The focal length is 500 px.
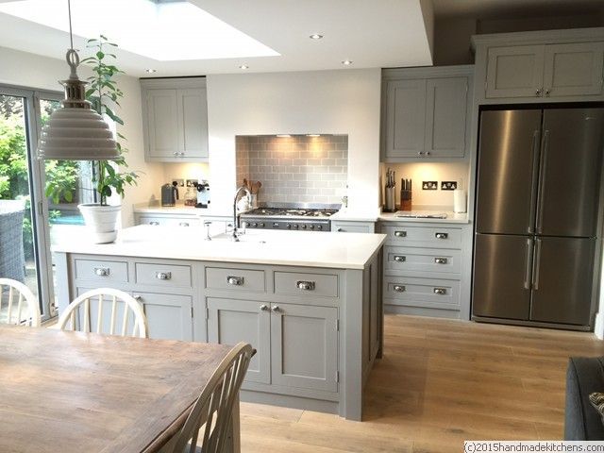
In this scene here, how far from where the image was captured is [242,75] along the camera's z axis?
17.1ft

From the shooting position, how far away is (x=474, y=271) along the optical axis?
14.8ft

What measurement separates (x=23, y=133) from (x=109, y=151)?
2634mm

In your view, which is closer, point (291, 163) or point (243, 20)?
point (243, 20)

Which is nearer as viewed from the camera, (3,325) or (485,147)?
(3,325)

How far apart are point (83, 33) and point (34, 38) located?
34cm

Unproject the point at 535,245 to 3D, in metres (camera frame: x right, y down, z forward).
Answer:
(1.99, 0.16, 4.29)

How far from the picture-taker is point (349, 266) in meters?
2.72

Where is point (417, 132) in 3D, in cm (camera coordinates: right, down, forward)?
(111, -90, 484)

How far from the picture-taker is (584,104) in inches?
165

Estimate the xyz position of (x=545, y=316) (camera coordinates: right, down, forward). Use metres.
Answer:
(2.11, 0.78, 4.36)

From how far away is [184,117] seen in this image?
5.57 meters

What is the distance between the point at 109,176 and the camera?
134 inches

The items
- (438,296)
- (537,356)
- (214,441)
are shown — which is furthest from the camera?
(438,296)

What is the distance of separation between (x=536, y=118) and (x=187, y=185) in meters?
3.86

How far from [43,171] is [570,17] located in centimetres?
494

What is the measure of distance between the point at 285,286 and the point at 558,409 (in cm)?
181

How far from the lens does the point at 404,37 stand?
11.8 ft

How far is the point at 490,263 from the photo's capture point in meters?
4.45

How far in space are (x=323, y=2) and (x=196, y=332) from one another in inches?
81.5

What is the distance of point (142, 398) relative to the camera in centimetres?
153

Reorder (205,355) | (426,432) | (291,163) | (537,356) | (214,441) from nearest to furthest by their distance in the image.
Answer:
(214,441) < (205,355) < (426,432) < (537,356) < (291,163)

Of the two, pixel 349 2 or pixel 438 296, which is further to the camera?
pixel 438 296
